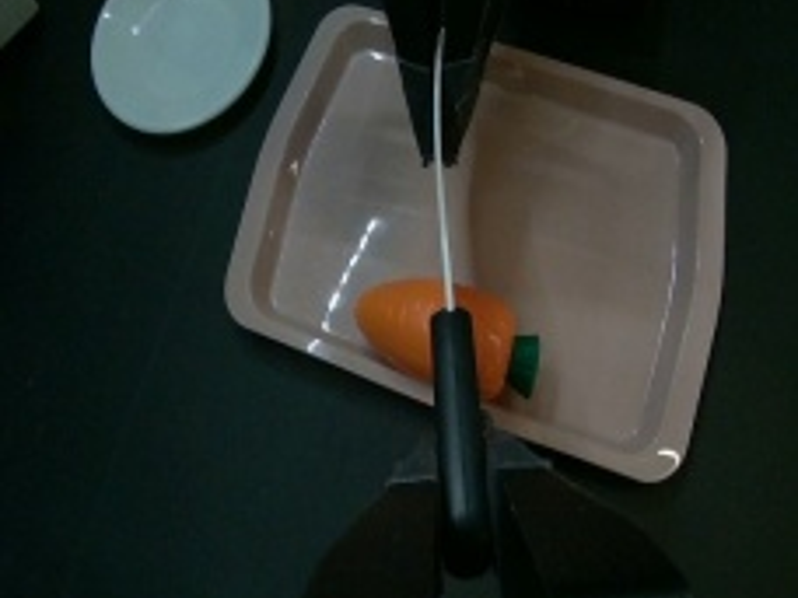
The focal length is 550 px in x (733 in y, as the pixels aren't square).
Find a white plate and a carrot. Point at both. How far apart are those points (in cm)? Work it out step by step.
White plate: at (183, 33), depth ~ 30.3 cm
Carrot: at (393, 316), depth ~ 23.1 cm
Difference across the image ~ 17.6 cm
Depth difference = 30.3 - 23.1 = 7.2 cm
Straight-line distance = sqrt(difference across the image**2 + depth difference**2) = sqrt(17.6**2 + 7.2**2) = 19.0 cm
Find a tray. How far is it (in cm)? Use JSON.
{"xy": [593, 204], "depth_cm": 26.9}
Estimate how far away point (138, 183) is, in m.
0.284
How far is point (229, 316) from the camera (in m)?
0.263
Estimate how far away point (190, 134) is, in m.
0.290
